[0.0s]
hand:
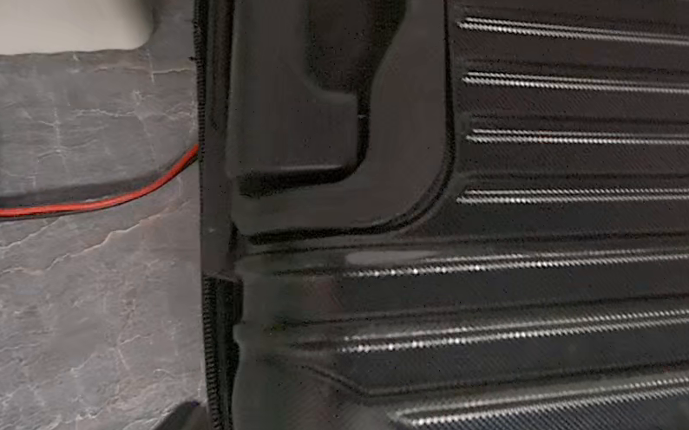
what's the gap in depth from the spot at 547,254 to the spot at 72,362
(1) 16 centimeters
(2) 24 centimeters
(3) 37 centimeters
(1) 16 centimeters
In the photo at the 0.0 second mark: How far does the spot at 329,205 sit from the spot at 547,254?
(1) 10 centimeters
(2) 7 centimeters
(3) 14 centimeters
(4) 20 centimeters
(2) 7 centimeters
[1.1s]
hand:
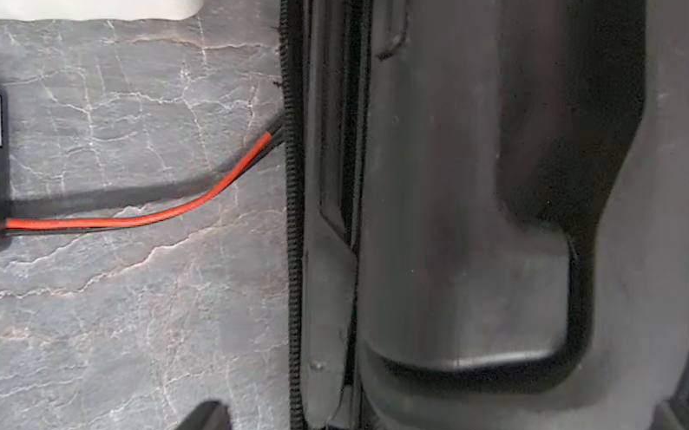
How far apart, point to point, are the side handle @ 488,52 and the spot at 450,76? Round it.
1 centimeter
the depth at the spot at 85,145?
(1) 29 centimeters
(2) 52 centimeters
(1) 29 centimeters
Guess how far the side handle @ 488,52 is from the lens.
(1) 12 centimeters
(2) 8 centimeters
(1) 12 centimeters
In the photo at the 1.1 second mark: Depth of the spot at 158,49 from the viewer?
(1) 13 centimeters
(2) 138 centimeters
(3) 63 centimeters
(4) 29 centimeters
(4) 29 centimeters
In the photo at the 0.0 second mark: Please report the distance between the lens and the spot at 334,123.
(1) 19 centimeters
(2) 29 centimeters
(1) 19 centimeters
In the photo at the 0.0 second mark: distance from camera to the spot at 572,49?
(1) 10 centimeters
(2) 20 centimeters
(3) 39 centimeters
(2) 20 centimeters
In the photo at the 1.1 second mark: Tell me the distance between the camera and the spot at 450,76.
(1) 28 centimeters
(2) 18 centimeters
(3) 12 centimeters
(3) 12 centimeters
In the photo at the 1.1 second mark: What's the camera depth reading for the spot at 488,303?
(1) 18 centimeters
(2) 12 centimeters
(2) 12 centimeters
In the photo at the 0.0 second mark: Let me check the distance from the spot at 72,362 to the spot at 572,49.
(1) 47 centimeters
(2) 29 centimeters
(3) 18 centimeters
(2) 29 centimeters
